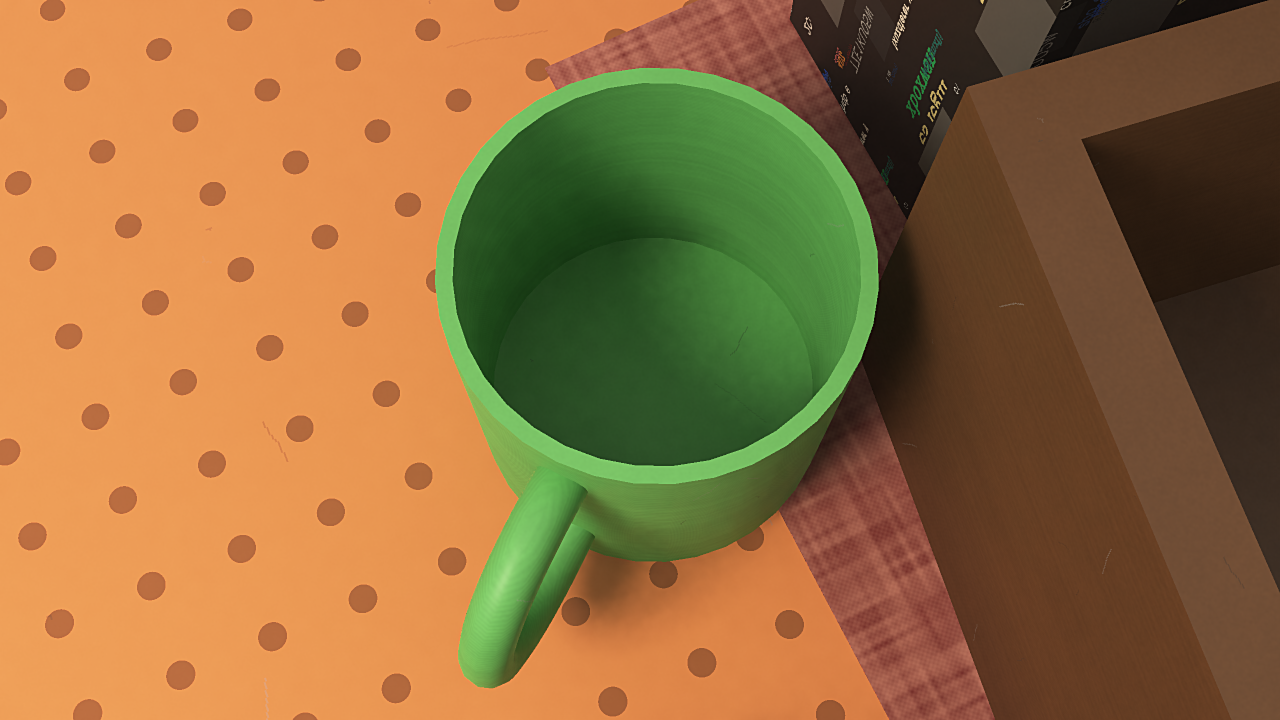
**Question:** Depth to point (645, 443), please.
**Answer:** Depth: 31.9 cm.

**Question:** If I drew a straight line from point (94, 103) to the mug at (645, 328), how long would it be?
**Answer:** I get 14.1 cm.

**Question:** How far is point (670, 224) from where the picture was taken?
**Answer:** Maybe 32.5 cm.

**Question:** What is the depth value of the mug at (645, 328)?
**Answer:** Approximately 32.7 cm.

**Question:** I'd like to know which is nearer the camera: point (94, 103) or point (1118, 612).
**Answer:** Going with point (1118, 612).

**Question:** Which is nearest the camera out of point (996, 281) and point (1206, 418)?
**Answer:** Point (996, 281), I think.

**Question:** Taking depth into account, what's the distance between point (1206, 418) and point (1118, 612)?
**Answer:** Just about 11.9 cm.

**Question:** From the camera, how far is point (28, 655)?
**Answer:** Point (28, 655) sits about 31.1 cm away.

